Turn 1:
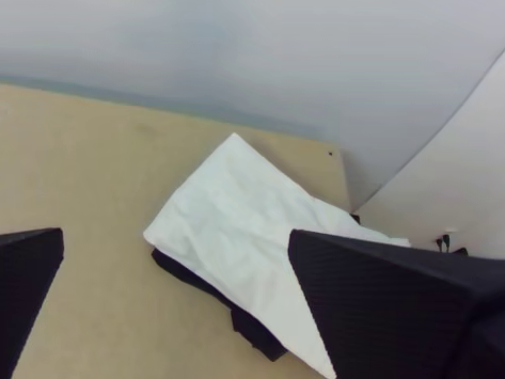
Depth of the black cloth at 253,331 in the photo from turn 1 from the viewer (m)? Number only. 0.386
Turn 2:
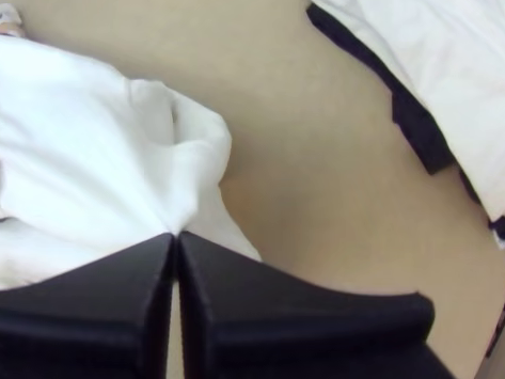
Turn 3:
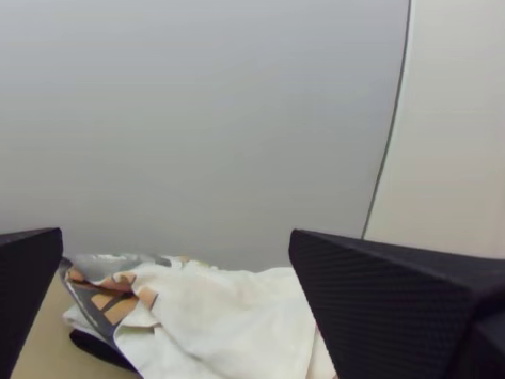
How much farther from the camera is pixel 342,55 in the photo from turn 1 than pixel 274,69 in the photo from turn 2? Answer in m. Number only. 0.231
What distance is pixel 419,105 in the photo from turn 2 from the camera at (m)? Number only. 0.283
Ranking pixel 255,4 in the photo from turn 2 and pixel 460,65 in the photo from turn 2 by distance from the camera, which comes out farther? pixel 255,4 in the photo from turn 2
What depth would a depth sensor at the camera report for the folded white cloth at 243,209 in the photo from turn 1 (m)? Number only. 0.411
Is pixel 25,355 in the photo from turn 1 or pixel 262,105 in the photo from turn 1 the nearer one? pixel 25,355 in the photo from turn 1
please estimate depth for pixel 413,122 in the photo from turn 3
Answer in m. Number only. 0.759
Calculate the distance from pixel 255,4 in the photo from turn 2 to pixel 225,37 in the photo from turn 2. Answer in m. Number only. 0.047
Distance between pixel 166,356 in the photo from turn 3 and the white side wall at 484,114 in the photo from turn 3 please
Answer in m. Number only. 0.731
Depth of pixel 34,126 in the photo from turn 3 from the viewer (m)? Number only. 0.526
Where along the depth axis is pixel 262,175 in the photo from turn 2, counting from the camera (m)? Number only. 0.305
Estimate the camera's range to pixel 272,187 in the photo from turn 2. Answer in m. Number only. 0.304
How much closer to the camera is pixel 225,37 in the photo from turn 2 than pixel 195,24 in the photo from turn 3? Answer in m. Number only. 0.266
